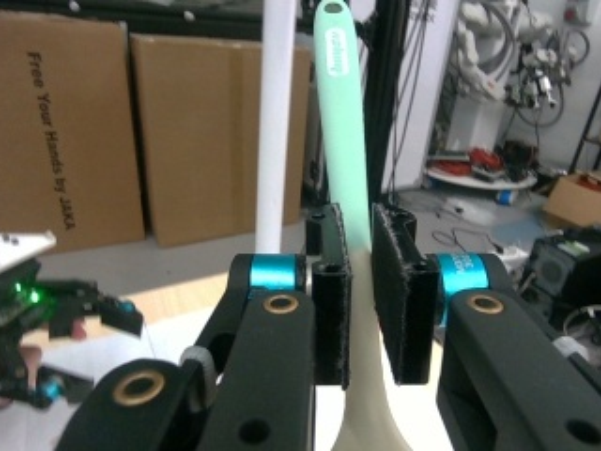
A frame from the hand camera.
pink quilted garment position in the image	Not in frame.
mint-green handle (x, y)	(x=340, y=121)
the surface at (x=6, y=51) camera range	1463mm.
